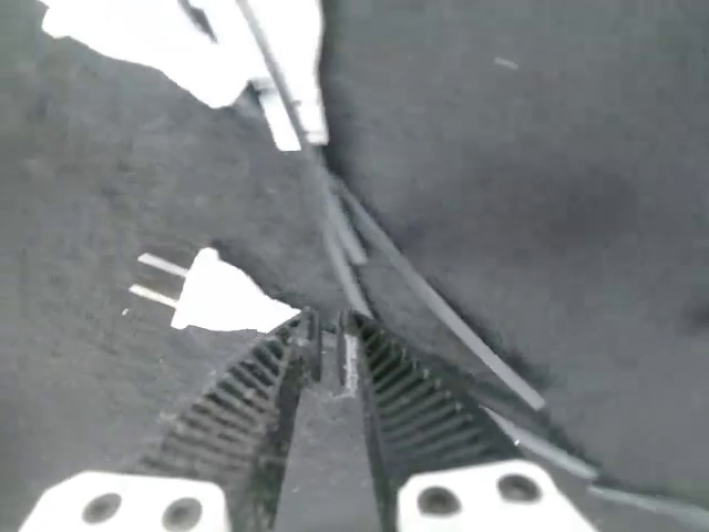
Tell me the distance between the white two-prong plug near <216, 294> and the point at <206, 425>. Use centimeters. A rough figure will do. Number only.
Answer: 7
Tell me if the white two-prong plug near <216, 294> is beyond 10 centimetres from the camera. Yes or no?
Answer: yes
Give the 3D distance separating the point at <110, 346> and the point at <319, 190>. Use centimeters. A rough figure will do. Number only.
Answer: 9
From where this photo was taken, how far away is the point at <206, 425>? Use centimeters. A rough figure will do. Number only.
Answer: 9
What's the depth of the point at <612, 510> in this frame? Use centimeters. A rough figure will do. Number only.
Answer: 20
what is distance of the point at <654, 132> to the camera
Use centimeters. A rough figure will do. Number only.
Answer: 12
